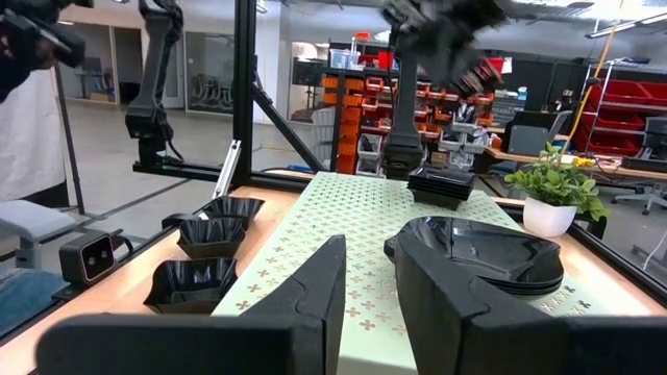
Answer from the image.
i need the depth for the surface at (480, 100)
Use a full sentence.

The surface at (480, 100) has a depth from the camera of 2.28 metres.

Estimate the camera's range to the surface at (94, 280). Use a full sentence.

The surface at (94, 280) appears at a camera distance of 0.38 metres.

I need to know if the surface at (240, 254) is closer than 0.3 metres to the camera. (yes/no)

No.

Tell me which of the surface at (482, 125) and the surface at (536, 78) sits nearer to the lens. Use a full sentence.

Checking the surface at (482, 125) against the surface at (536, 78), the one with less depth is the surface at (482, 125).

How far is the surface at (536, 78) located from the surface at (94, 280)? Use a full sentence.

In the real scene, the surface at (536, 78) and the surface at (94, 280) are separated by 4.59 metres, point to point.

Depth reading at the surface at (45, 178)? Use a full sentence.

The depth of the surface at (45, 178) is 2.13 metres.

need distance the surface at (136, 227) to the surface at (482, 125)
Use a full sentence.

The distance separating the surface at (136, 227) and the surface at (482, 125) is roughly 2.49 metres.

